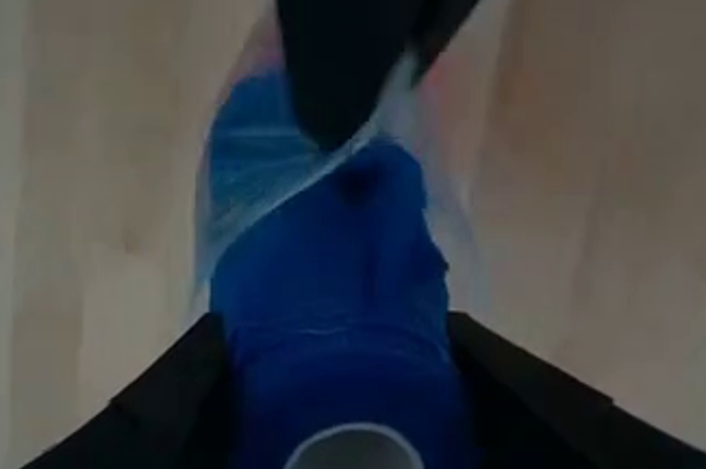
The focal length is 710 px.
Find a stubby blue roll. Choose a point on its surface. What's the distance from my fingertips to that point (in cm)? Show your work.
Where the fingertips would meet: at (339, 341), depth: about 10.9 cm
Stubby blue roll: at (331, 294), depth: about 9.0 cm
Forward = object depth - fingertip depth = 9.0 - 10.9 = -1.9 cm
Right of the fingertips: about -0.3 cm
Down from the fingertips: about -0.9 cm
Straight-line distance = sqrt(forward^2 + right^2 + down^2) = sqrt((-1.9)^2 + (-0.3)^2 + (-0.9)^2) = 2.1 cm
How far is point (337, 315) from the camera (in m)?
0.087
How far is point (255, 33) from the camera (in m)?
0.291
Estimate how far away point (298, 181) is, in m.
0.116
